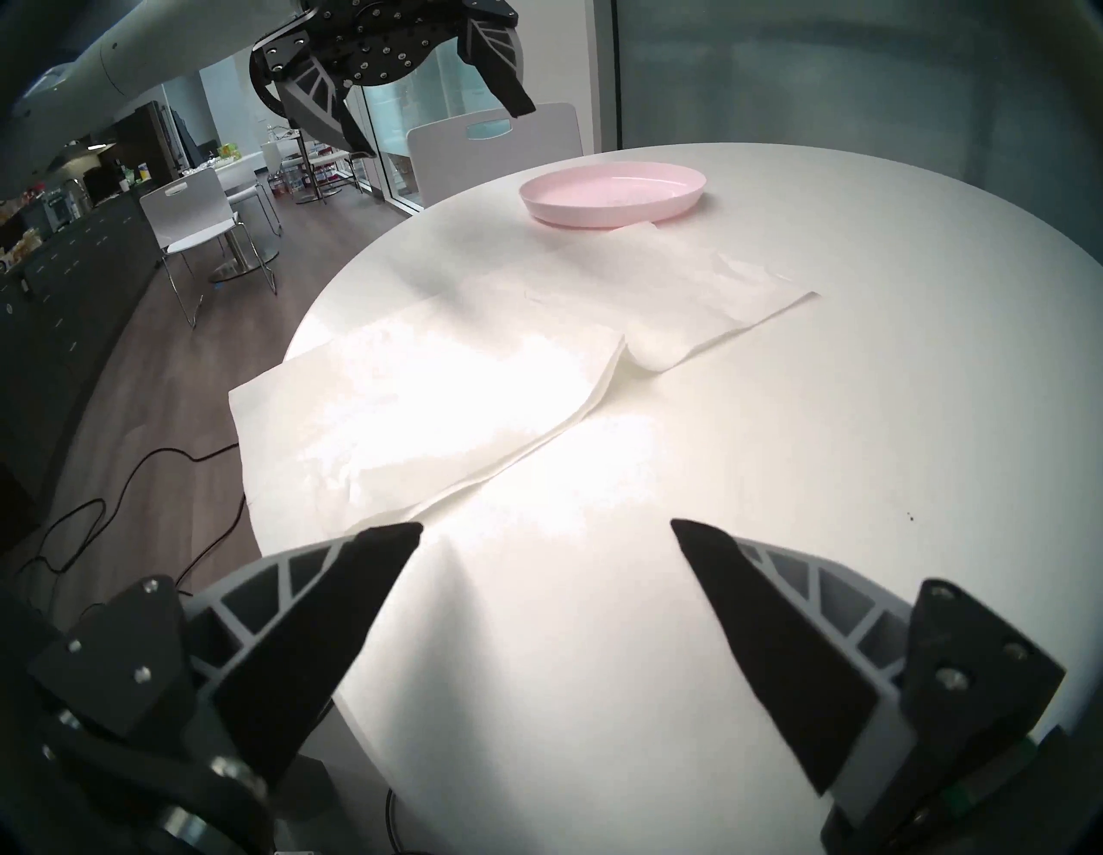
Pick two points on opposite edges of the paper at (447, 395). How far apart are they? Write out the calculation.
Actual span: about 19.5 cm
Endpoints: (243, 484), (606, 327)
Apparent span = sqrt((606 - 243)^2 + (484 - 327)^2) = 395 px
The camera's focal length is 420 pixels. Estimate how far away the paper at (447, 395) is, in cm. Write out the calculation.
Distance from the camera = focal length * actual span / apparent span = 420 * 19.5 / 395 = 20.7 cm
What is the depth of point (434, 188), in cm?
95.2
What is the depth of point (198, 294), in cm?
271.4
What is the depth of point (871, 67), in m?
0.574
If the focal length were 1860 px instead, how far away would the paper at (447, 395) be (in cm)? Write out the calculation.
Distance from the camera = focal length * actual span / apparent span = 1860 * 19.5 / 395 = 91.8 cm
